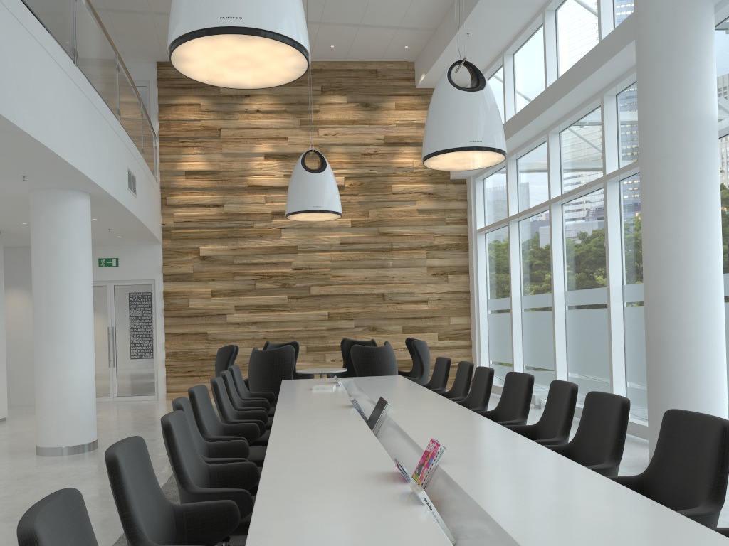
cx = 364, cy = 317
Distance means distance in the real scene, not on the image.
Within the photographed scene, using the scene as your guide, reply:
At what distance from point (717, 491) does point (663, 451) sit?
16.6 inches

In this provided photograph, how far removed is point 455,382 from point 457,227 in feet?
21.4

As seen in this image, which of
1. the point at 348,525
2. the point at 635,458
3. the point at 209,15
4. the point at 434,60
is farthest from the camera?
the point at 434,60

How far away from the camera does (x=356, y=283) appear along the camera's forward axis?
12.7 metres

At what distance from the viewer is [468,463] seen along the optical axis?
3.08 m

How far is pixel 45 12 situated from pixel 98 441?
16.5ft

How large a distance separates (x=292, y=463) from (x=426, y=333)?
9788 mm

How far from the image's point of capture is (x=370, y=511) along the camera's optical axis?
2345 millimetres

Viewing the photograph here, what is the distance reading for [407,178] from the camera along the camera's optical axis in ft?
42.1

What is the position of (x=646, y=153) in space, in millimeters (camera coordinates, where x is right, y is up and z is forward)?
(2568, 1486, 5758)

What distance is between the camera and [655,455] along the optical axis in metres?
3.12

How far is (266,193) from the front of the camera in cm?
1264

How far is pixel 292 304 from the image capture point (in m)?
12.7

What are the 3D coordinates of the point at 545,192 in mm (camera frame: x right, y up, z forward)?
(2888, 1985, 10063)

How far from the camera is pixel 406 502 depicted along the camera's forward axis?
2442 mm

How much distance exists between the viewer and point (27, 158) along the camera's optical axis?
6.01 m

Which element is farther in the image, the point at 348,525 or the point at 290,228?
the point at 290,228

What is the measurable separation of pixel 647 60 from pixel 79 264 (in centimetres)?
639

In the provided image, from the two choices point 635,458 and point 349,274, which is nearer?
point 635,458

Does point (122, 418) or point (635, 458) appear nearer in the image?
point (635, 458)

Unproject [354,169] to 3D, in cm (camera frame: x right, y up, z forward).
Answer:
(-21, 297, 1273)

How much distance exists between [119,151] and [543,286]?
6.64 meters

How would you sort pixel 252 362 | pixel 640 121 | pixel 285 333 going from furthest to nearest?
pixel 285 333, pixel 252 362, pixel 640 121
